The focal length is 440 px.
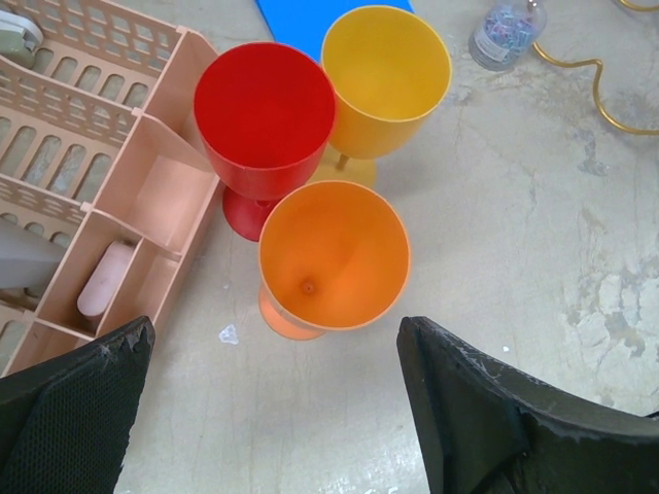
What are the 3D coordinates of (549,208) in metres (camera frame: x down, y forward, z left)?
(-0.040, 0.464, -0.225)

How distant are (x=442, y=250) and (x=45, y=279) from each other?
33.3 cm

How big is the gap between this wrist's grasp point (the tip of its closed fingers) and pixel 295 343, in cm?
24.3

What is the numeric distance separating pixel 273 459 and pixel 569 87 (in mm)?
498

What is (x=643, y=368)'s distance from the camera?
436 mm

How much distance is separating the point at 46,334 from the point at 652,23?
0.72 meters

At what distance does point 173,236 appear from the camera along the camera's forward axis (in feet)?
1.19

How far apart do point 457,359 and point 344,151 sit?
0.23 m

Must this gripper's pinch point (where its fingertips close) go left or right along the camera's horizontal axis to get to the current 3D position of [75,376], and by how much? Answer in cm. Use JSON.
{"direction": "left", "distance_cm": 4.1}

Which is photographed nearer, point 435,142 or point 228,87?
point 228,87

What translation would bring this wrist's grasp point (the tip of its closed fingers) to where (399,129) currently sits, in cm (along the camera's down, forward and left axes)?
(-9.9, 12.8, -5.7)

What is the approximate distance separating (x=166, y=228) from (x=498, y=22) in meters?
0.39

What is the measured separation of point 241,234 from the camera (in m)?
0.40

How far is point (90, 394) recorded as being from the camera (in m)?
0.10

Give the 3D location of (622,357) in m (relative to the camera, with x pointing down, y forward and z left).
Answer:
(0.107, 0.435, -0.282)

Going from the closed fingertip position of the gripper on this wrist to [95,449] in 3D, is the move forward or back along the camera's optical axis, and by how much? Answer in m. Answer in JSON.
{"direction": "back", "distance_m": 0.044}

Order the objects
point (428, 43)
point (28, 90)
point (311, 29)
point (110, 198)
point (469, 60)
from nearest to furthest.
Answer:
point (428, 43) → point (110, 198) → point (28, 90) → point (311, 29) → point (469, 60)

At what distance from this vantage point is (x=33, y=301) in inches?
13.79

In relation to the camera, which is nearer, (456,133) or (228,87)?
(228,87)

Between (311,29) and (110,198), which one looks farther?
(311,29)

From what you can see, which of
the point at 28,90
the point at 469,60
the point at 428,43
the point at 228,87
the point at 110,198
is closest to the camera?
the point at 228,87

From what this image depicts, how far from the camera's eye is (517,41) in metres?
0.46

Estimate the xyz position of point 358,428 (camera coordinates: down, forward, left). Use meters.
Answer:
(0.154, 0.375, -0.024)

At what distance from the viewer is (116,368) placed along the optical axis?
115 mm

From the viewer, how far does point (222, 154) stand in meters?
0.26

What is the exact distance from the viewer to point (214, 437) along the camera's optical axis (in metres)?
0.35

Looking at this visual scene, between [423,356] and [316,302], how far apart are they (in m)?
0.20
